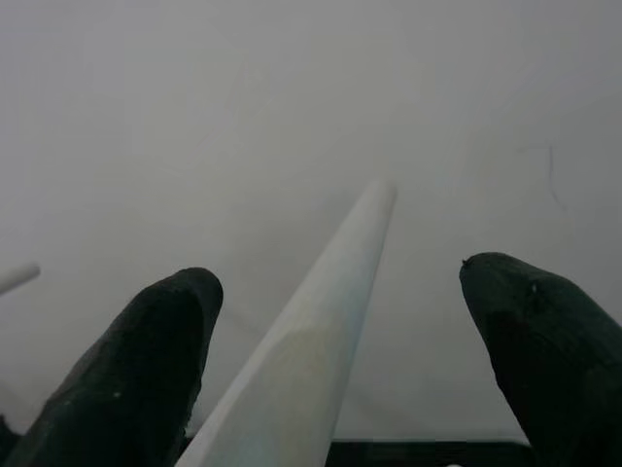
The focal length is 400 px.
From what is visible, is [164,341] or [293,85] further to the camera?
[293,85]

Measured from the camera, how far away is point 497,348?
8.3 cm

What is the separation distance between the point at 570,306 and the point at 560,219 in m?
0.432

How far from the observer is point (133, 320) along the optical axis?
7.2 cm

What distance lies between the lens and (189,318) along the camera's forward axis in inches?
3.14

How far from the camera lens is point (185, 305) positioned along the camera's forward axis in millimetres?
81

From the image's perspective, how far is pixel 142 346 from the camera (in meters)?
0.067

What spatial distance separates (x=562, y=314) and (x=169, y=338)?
0.228ft

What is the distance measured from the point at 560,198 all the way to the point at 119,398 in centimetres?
47.8

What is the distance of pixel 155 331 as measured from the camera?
0.234 ft

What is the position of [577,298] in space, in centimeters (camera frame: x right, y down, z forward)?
(4.6, 1.1, 6.9)

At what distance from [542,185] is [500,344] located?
413 mm

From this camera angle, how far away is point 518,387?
0.247 feet

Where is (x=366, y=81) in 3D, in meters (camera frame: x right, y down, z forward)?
(0.058, -0.171, 0.438)

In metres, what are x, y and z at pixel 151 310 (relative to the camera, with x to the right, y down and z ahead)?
(-0.031, 0.014, 0.075)

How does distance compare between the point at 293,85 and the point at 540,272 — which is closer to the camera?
the point at 540,272

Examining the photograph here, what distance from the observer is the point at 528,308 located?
73 millimetres

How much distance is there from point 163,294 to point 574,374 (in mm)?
74

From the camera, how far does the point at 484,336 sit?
3.53 inches

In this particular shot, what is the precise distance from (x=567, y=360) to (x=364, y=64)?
0.424 meters
